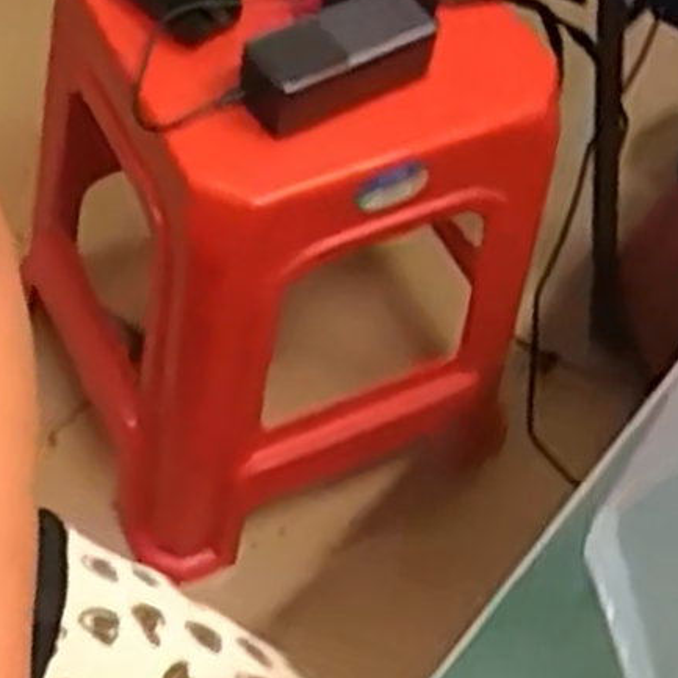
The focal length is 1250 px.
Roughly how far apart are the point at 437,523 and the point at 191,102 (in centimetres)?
53.8

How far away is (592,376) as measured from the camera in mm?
1347

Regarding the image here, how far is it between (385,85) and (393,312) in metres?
0.470

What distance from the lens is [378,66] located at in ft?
2.788

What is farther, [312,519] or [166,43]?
[312,519]

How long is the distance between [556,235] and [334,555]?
0.389 meters

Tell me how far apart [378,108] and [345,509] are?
49.7 cm

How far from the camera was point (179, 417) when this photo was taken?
1027 mm

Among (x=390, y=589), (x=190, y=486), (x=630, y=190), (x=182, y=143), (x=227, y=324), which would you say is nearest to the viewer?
(x=182, y=143)

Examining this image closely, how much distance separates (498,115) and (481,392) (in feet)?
1.276

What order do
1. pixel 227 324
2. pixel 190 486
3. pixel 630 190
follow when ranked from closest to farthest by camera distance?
pixel 227 324 → pixel 190 486 → pixel 630 190

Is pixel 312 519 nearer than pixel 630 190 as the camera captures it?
Yes

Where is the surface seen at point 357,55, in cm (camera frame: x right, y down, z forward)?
(1.2, -18.3, 80.6)

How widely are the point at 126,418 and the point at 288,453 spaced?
0.142 meters

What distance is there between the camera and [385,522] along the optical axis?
1.230 metres

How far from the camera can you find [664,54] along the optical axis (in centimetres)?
139.8

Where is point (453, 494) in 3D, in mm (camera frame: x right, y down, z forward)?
(108, 149, 1224)

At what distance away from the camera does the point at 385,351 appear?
1306 millimetres

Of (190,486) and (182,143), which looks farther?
(190,486)

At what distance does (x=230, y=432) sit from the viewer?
1008 millimetres

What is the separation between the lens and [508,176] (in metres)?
0.930

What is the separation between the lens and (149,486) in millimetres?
1073

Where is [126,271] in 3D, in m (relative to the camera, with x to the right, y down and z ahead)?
(-0.231, -0.073, 1.340)
